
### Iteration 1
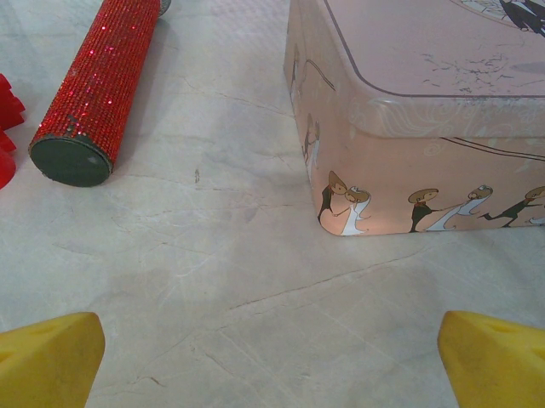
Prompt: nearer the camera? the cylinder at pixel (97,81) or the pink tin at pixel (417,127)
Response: the pink tin

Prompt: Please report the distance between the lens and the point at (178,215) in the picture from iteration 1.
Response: 6.9 in


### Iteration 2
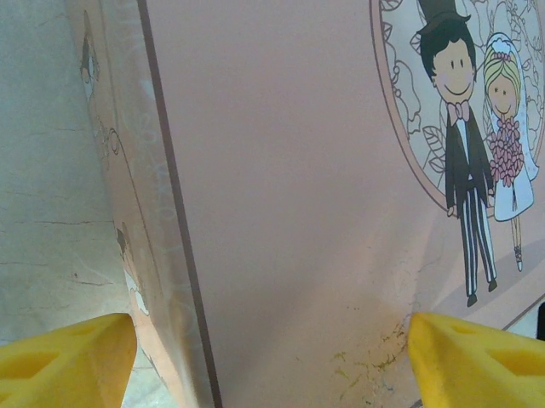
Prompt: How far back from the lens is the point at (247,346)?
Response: 2.7 in

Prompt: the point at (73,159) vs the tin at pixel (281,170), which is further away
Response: the point at (73,159)

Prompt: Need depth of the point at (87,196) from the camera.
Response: 4.9 in


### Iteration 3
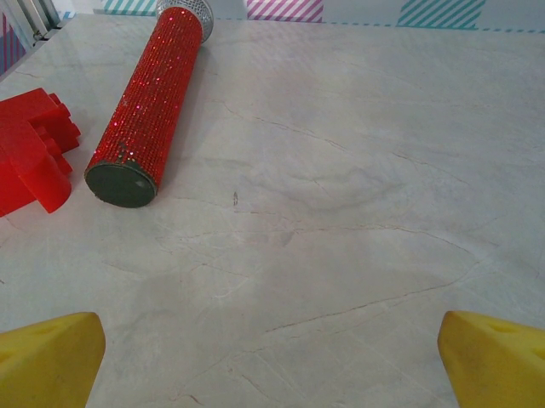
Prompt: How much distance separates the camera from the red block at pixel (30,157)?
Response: 7.1 in

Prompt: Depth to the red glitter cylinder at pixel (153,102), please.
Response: 8.2 in

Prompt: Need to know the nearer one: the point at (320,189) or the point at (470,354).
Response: the point at (470,354)

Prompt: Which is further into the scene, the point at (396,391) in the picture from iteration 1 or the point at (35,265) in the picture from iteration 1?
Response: the point at (35,265) in the picture from iteration 1

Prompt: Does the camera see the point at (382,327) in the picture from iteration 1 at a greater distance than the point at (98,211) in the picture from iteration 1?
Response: no

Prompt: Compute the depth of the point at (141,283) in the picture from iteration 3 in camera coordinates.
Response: 6.6 in

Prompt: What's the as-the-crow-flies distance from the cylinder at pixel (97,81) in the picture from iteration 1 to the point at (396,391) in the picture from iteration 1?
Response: 8.4 in

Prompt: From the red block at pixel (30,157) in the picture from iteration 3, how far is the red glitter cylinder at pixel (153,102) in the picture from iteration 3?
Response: 2.9 in

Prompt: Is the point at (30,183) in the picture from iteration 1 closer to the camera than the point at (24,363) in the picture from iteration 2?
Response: no

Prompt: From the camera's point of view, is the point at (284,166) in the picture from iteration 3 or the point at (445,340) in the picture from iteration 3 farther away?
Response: the point at (284,166) in the picture from iteration 3

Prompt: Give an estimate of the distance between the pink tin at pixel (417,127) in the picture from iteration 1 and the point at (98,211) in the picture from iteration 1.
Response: 6.1 in

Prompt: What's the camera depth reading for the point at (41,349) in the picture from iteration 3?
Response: 2.8 in

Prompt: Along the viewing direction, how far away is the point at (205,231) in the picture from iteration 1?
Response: 6.7 in

